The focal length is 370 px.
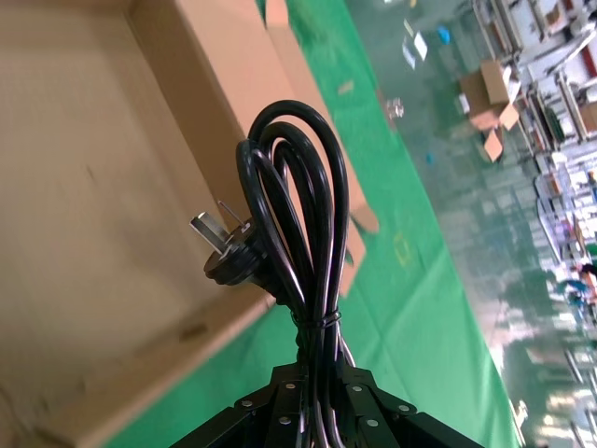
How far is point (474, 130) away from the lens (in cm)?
405.4

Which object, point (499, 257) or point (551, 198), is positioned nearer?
point (499, 257)

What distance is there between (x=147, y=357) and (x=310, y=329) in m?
0.141

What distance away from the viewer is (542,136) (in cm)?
580.2

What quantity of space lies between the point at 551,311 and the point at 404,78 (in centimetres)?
382.3

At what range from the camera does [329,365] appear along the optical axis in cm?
13.2

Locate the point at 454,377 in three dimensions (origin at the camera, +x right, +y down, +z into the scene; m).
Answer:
(0.224, 0.220, 0.527)

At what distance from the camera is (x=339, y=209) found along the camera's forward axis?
0.442 ft

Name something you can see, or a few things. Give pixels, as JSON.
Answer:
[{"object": "coiled cable", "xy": [298, 215]}]

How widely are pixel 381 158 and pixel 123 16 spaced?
0.369 metres

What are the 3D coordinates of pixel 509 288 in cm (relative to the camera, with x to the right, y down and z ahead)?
(212.1, 63.5, 367.6)

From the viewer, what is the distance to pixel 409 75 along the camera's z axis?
9.702 ft

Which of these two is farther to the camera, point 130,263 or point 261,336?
point 261,336

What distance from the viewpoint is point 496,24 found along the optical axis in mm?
5481

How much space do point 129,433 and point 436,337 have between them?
42.6 cm

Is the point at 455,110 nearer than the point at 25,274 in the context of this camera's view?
No

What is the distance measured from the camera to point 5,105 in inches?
8.11

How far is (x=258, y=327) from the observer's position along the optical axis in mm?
296
